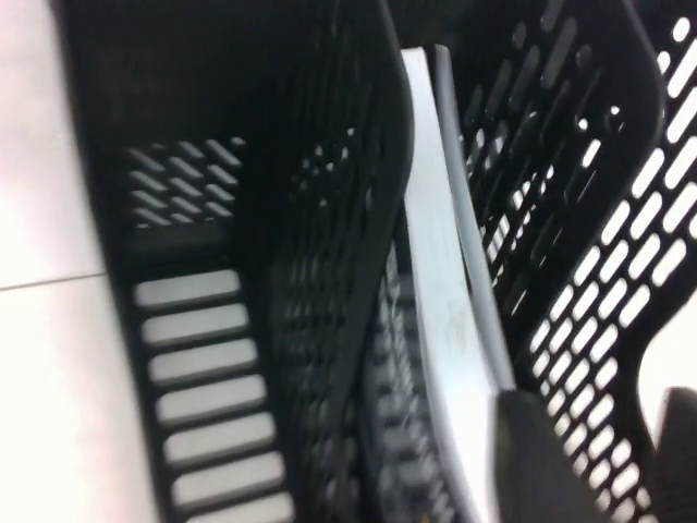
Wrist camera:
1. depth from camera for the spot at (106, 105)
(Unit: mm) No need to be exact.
304 millimetres
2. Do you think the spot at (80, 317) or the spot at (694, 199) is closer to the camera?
The spot at (694, 199)
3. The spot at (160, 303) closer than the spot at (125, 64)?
No
